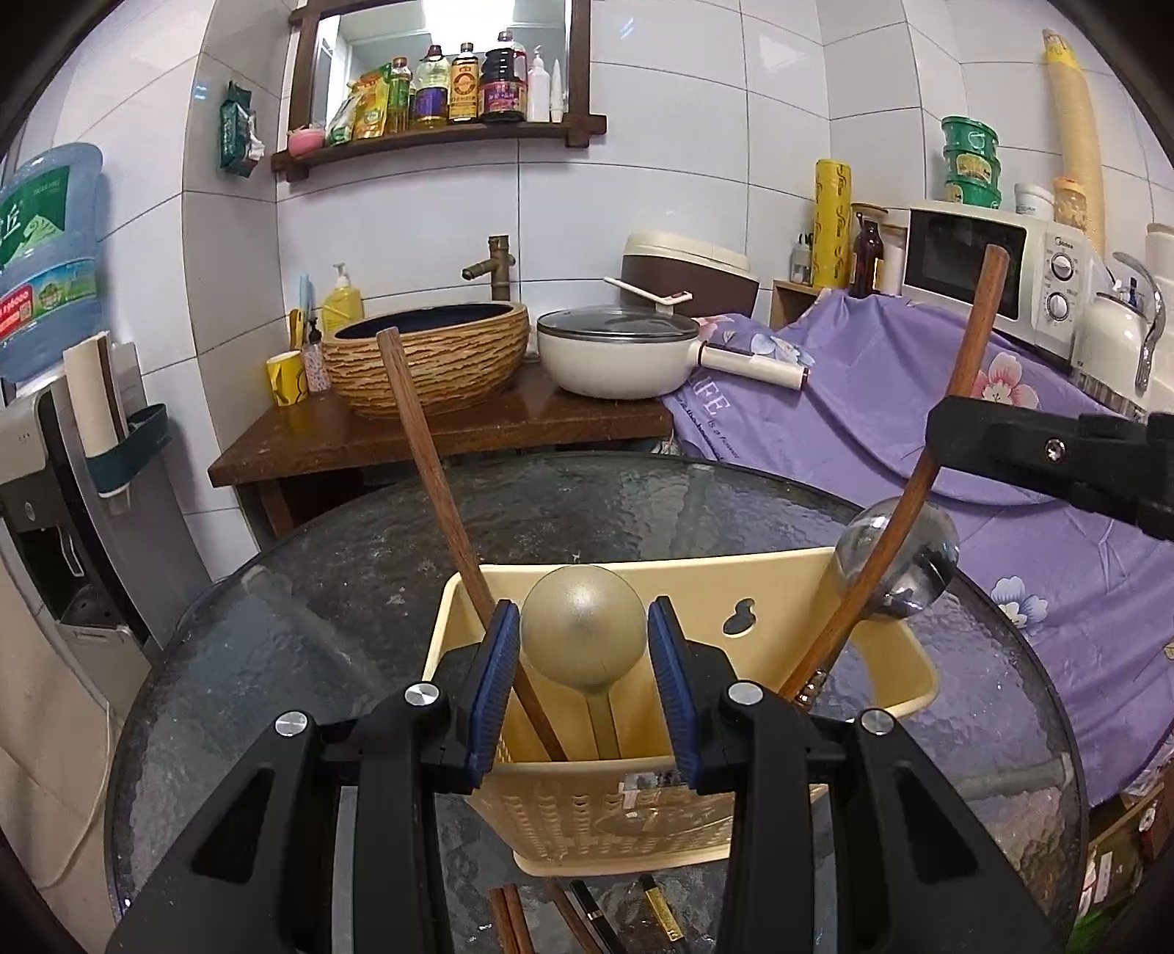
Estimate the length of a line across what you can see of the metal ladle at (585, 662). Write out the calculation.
Physical size ≈ 3.1 cm
Endpoints: (529, 662), (637, 662)
Apparent size = 637 − 529 = 108 px
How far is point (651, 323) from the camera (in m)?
0.697
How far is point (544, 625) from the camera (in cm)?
11.9
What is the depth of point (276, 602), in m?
0.325
